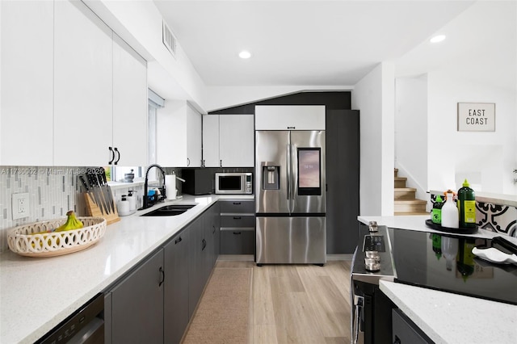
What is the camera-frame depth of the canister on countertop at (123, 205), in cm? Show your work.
Edge pixels: (122, 195), (124, 216)
Real size across the view ~ 17.4 cm
Size in the image = sqrt((124 - 122)**2 + (216 - 195)**2) = 21 px
Focal length ~ 260 px
Depth = focal length * real size / size in the image = 260 * 17.4 / 21 = 215.4 cm
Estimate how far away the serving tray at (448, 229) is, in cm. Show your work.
Edge pixels: (425, 224), (477, 230)
Real size across the view ~ 31.3 cm
Size in the image = sqrt((477 - 425)**2 + (230 - 224)**2) = 52 px
Depth = focal length * real size / size in the image = 260 * 31.3 / 52 = 156.5 cm
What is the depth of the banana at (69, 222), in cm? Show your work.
Edge pixels: (54, 230), (83, 225)
Real size across the view ~ 14.4 cm
Size in the image = sqrt((83 - 54)**2 + (230 - 225)**2) = 29 px
Depth = focal length * real size / size in the image = 260 * 14.4 / 29 = 129.1 cm
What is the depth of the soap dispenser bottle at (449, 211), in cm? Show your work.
Edge pixels: (450, 189), (449, 228)
Real size across the view ~ 23.2 cm
Size in the image = sqrt((450 - 449)**2 + (228 - 189)**2) = 39 px
Depth = focal length * real size / size in the image = 260 * 23.2 / 39 = 154.7 cm
